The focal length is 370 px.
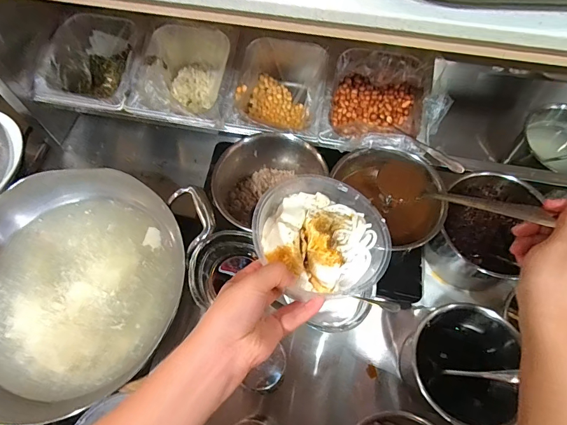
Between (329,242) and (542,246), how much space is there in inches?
7.33

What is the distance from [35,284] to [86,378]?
0.175 meters

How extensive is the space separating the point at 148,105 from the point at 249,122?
0.166 metres

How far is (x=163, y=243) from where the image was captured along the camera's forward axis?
602 millimetres

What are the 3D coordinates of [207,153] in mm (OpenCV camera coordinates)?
(-146, -112, 705)

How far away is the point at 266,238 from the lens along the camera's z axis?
1.297ft

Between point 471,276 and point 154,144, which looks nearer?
point 471,276

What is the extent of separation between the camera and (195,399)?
0.271 meters

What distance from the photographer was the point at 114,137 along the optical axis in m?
0.743

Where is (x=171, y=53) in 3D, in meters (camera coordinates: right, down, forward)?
(-0.205, -0.292, 0.678)

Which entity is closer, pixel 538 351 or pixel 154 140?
pixel 538 351

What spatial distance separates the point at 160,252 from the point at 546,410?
51.6 centimetres

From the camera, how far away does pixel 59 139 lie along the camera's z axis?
71.3cm

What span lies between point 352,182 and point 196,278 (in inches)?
10.26

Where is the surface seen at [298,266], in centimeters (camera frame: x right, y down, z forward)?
(1.5, 5.5, 37.5)

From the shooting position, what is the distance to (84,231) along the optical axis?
2.038ft

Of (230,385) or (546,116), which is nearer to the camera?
(230,385)

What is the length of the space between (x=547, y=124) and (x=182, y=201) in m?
0.605

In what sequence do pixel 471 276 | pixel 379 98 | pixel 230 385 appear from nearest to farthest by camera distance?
1. pixel 230 385
2. pixel 471 276
3. pixel 379 98

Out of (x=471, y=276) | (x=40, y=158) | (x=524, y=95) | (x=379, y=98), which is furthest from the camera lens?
(x=524, y=95)

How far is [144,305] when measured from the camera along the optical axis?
56.5 cm

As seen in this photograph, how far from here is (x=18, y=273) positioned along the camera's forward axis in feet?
1.938

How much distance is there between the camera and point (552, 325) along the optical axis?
0.293 m
